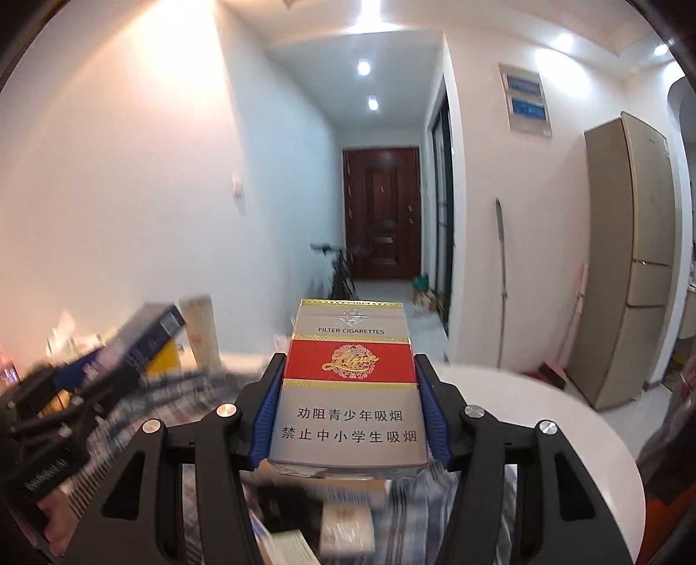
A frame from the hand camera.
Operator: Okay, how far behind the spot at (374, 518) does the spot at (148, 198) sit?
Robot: 53.1 cm
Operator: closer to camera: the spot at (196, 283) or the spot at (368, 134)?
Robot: The spot at (196, 283)
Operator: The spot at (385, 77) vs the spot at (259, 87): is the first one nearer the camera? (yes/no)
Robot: No
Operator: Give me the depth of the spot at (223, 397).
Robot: 45.5 cm
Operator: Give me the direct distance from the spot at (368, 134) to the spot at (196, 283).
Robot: 376.1 cm
